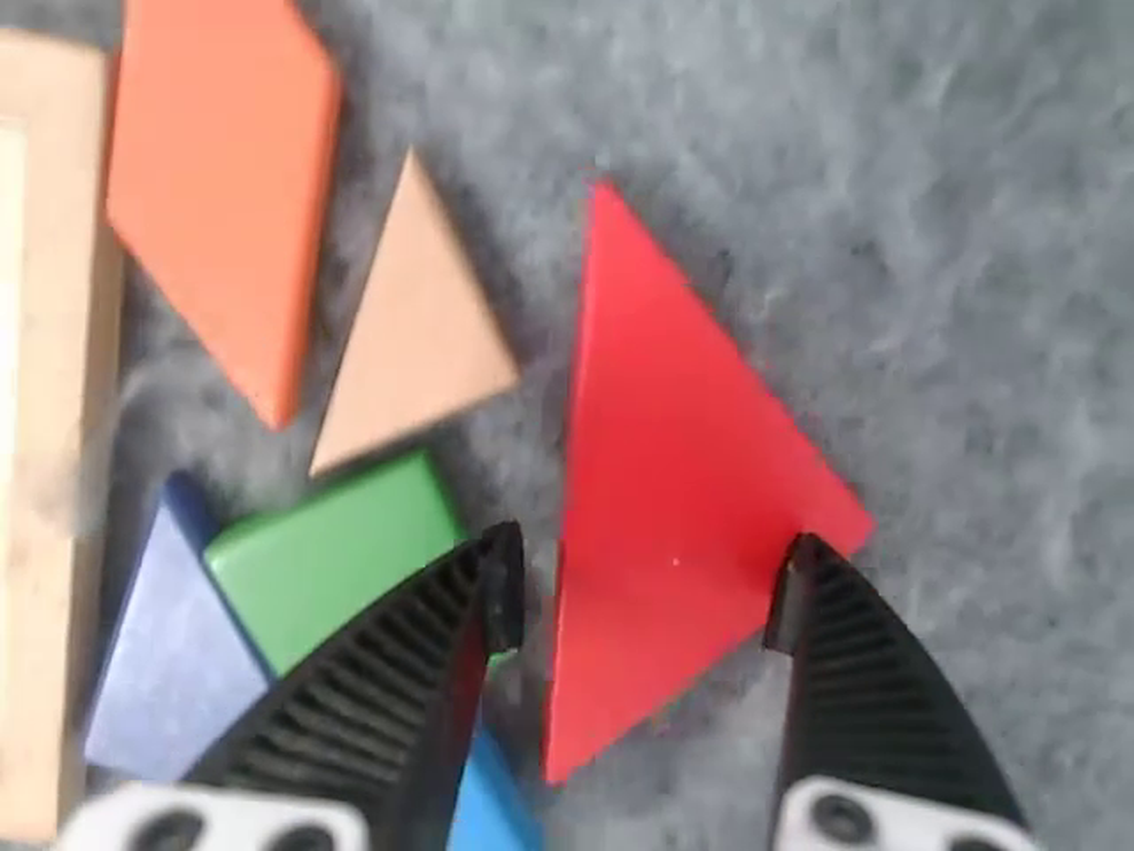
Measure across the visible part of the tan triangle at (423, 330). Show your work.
Physical span ≈ 2.3 cm
Edge pixels: (358, 310), (515, 360)
Span in the image = √((515 - 358)² + (360 - 310)²) = 165 px
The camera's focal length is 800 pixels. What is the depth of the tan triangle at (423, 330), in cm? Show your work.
Depth = focal length × physical span / span in the image = 800 × 2.3 / 165 = 11.2 cm
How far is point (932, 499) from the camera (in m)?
0.13
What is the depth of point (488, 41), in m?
0.11
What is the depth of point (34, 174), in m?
0.10
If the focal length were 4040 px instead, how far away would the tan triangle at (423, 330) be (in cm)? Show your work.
Depth = focal length × physical span / span in the image = 4040 × 2.3 / 165 = 56.3 cm
